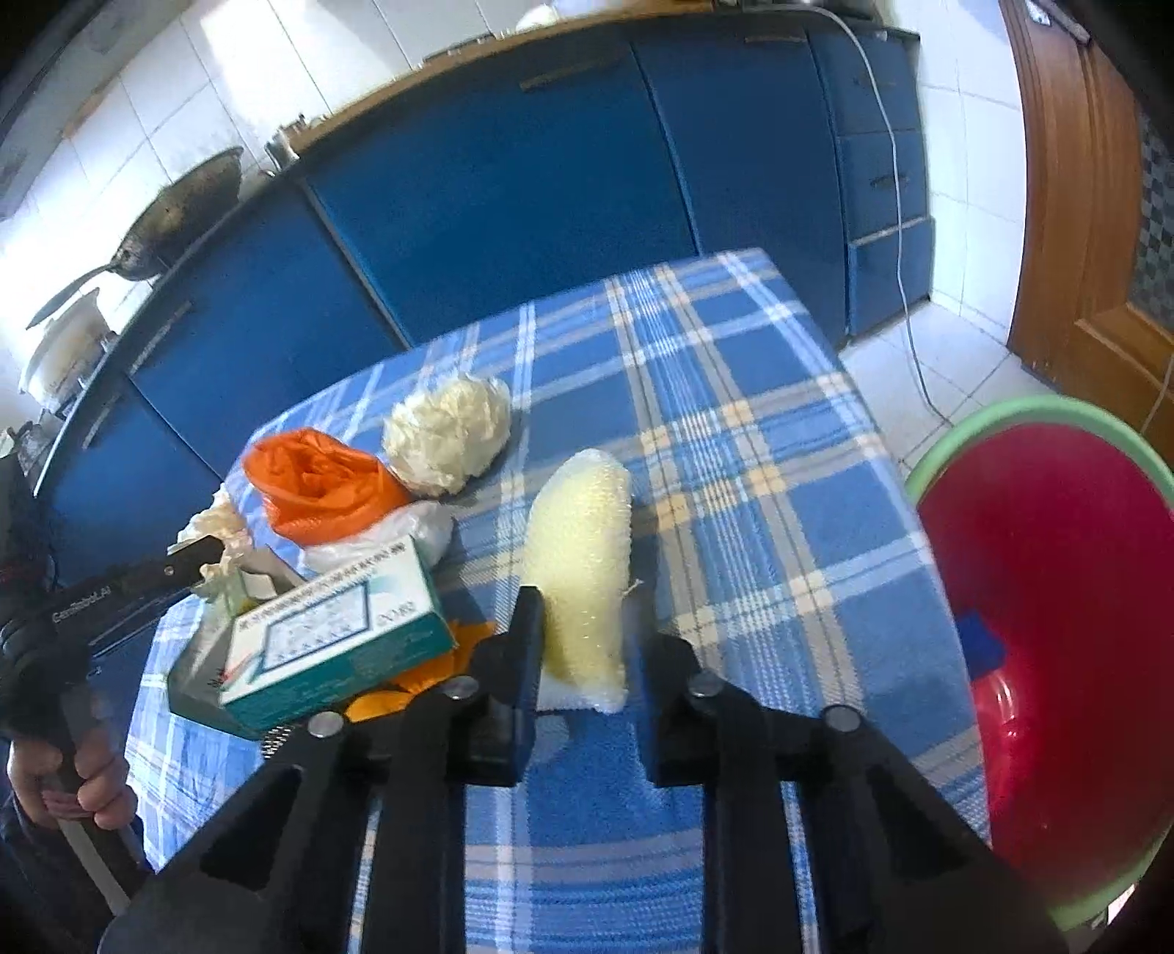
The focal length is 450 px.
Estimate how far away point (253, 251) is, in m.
0.392
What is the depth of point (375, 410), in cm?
31.9
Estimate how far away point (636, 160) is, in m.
0.507
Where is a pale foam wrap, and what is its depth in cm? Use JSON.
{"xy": [580, 573], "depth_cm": 12.6}
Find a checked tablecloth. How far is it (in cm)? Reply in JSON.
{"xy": [734, 412], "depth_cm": 18.5}
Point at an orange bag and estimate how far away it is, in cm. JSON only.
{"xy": [316, 485], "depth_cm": 18.7}
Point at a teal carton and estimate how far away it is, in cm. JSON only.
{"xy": [338, 639], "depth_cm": 12.1}
